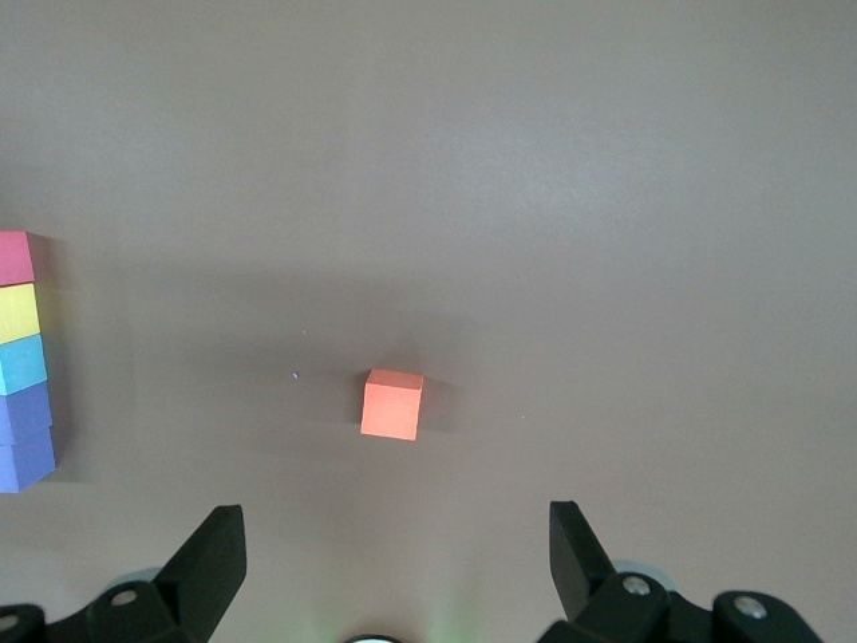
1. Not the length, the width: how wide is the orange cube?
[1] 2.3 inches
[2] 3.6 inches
1
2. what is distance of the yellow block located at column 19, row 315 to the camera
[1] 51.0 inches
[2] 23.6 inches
2
